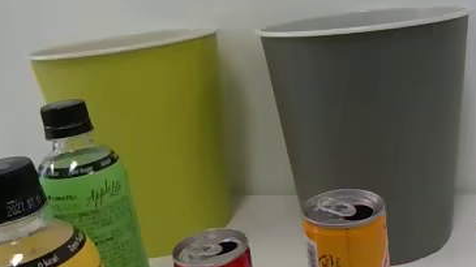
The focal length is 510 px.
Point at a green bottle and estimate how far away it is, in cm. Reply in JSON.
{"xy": [85, 184], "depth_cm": 35.0}
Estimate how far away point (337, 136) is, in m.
0.451
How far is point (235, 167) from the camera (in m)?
0.694
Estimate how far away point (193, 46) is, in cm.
51.6
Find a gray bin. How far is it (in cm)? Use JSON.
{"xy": [386, 103], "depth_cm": 43.2}
